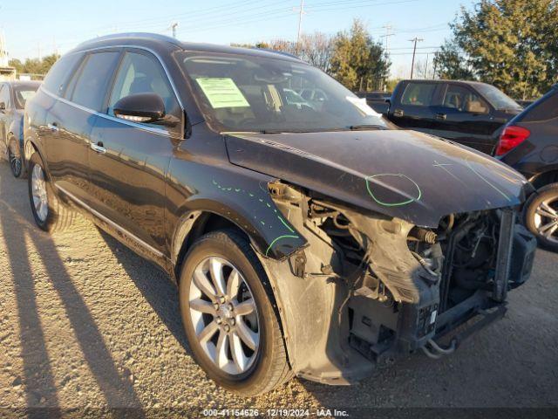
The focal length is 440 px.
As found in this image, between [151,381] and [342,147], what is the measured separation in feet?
5.62

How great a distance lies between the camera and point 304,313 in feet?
6.75

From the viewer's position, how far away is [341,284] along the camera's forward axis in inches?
86.2

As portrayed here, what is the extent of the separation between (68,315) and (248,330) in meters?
1.61

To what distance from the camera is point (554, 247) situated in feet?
15.1

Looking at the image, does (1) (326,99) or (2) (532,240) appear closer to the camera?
(2) (532,240)

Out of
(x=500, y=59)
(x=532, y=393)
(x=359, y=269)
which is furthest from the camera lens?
(x=500, y=59)

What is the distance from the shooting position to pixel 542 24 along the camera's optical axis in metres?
20.7

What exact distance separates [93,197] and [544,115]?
15.0ft

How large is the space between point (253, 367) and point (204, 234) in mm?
779

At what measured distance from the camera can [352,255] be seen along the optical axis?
87.3 inches

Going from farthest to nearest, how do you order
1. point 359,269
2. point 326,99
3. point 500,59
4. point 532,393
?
point 500,59
point 326,99
point 532,393
point 359,269

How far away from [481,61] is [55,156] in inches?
901

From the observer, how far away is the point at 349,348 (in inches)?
86.0

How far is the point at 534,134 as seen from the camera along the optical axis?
4.73 m

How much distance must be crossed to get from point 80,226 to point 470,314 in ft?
14.1

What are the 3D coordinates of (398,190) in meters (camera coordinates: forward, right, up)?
(1.97, 0.53, 0.08)

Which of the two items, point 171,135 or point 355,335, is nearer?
point 355,335

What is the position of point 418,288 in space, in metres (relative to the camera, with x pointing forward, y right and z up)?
(1.94, 0.61, -0.34)

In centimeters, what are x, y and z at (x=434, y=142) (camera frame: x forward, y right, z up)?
(293, 103, 44)

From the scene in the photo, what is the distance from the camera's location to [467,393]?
2508 mm

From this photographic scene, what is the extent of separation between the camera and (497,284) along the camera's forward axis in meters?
2.61
